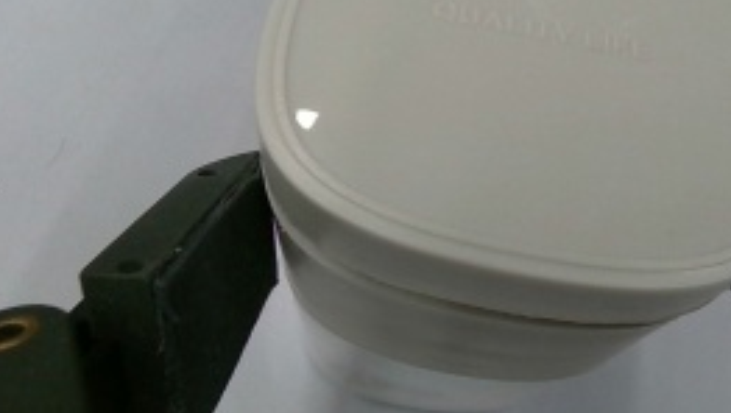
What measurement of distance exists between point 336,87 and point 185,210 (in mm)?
29

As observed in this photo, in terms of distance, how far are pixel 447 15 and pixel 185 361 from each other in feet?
0.177

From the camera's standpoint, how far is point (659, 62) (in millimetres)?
74

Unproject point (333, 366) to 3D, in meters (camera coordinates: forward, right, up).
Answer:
(0.174, -0.008, -0.045)

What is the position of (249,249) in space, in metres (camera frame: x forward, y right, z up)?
(0.094, -0.017, -0.006)

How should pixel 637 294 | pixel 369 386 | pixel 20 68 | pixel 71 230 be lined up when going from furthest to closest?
pixel 20 68 → pixel 71 230 → pixel 369 386 → pixel 637 294

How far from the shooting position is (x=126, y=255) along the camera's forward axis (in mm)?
76

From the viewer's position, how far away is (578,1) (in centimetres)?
7.8

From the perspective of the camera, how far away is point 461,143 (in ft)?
0.226

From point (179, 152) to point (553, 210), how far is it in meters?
0.163

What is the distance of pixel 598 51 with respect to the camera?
7.4cm

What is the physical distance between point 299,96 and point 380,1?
18 mm

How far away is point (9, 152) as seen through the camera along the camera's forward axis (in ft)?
0.673

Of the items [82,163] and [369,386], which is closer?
[369,386]

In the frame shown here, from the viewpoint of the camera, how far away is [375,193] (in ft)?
0.217

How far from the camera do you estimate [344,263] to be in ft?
0.234

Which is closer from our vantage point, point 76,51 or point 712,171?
point 712,171

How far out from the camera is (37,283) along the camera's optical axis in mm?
187

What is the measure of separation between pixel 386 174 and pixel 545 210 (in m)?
0.018

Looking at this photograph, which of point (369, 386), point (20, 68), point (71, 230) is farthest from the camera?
point (20, 68)

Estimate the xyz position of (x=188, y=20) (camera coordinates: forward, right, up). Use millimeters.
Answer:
(230, -64, 69)

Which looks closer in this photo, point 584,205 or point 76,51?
point 584,205

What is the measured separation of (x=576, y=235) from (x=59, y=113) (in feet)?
0.639
